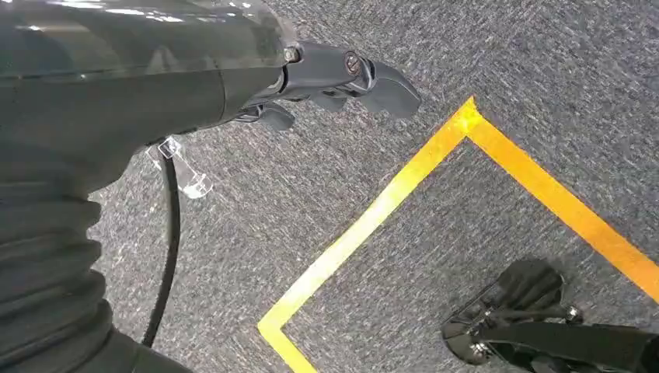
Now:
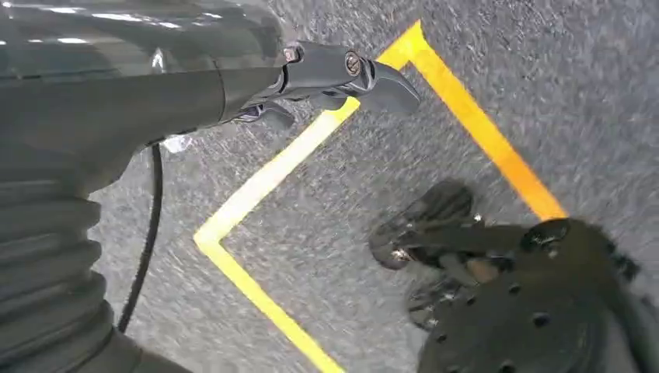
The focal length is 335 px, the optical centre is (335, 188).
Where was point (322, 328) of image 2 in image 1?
out of view
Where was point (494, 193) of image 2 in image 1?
[588, 272]
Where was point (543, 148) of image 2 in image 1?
[643, 216]
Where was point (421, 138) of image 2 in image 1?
[489, 214]
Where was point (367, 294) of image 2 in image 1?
out of view
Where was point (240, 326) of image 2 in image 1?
out of view
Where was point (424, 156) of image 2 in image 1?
[495, 233]
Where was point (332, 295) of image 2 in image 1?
out of view
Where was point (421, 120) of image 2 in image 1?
[487, 195]
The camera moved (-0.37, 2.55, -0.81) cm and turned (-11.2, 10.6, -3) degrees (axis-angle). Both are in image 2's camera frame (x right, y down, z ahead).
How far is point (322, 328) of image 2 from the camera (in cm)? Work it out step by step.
In image 1: out of view, so can't triangulate
Depth ≈ 54.8 cm
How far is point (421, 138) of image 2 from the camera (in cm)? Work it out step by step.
In image 1: (489, 214)
Lens distortion: small
Without the rotation = (489, 214) rotated by (11.2, -10.6, 3) degrees = (419, 155)
Parallax in y = 155 − 138 = 17 px
Pixels from centre = 155 − 188 = -33 px
Depth = (focal length × move down − pixels from centre × move ahead) ÷ parallax = (335 × 2.55 − (-33) × (-0.81)) ÷ 17 = (854.25 − 26.73) ÷ 17 = 827.52 ÷ 17 = 48.7 cm
